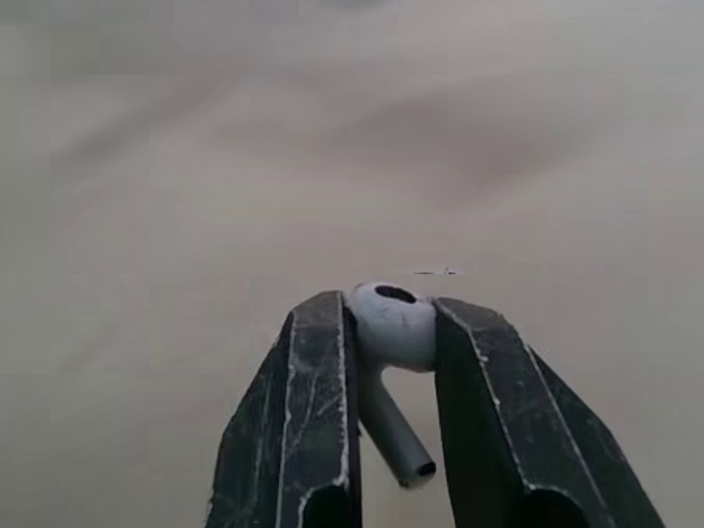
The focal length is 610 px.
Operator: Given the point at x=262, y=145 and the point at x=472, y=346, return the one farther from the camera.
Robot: That's the point at x=262, y=145.
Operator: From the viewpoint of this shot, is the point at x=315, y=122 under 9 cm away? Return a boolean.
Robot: False
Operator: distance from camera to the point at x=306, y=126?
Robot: The point at x=306, y=126 sits about 18.8 cm away.
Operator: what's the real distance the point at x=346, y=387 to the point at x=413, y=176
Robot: Roughly 11.4 cm in a straight line.
